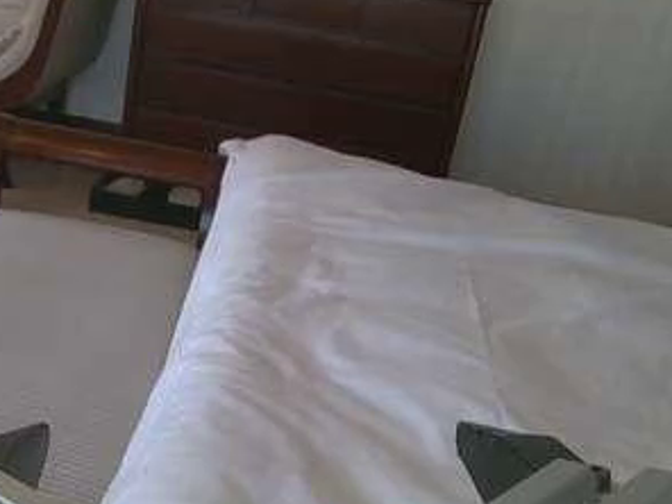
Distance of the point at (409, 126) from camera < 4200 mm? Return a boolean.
true

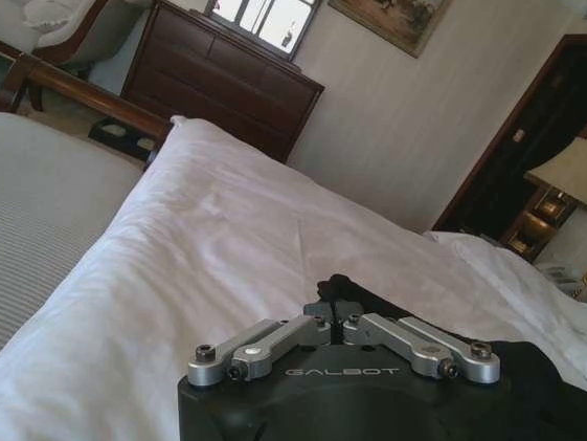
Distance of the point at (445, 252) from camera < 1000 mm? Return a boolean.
false

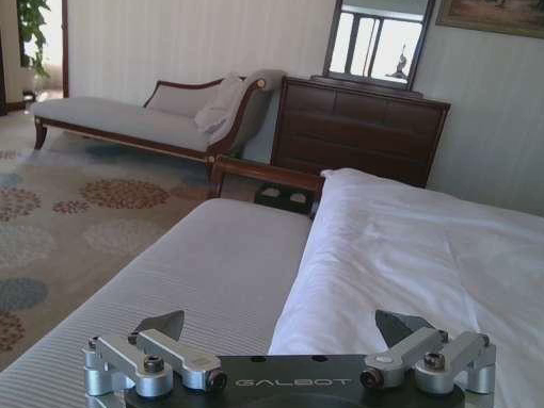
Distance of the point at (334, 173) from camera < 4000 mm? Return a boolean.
true

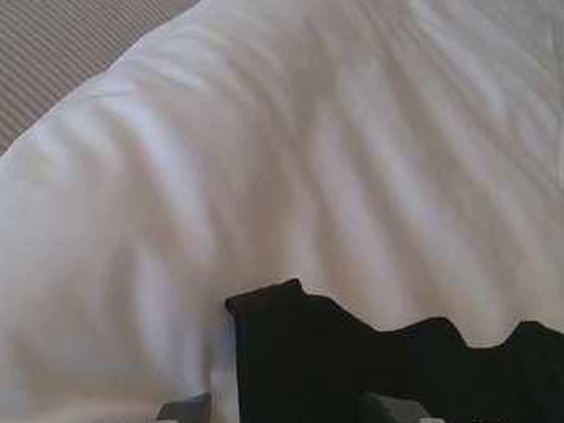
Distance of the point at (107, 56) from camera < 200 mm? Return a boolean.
false

